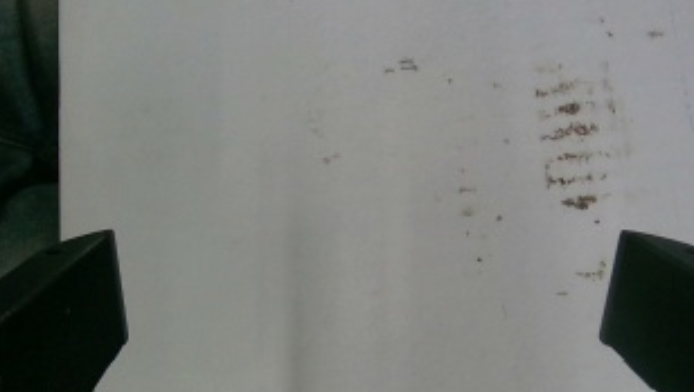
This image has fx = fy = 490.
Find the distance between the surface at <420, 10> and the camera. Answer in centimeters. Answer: approximately 24.3 cm
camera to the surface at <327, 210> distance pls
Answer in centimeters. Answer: approximately 22.3 cm
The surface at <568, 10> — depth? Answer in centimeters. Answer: approximately 25.2 cm
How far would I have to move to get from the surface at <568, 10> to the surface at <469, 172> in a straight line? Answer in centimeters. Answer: approximately 9.8 cm
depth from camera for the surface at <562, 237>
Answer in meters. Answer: approximately 0.233 m
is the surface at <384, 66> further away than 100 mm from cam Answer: yes
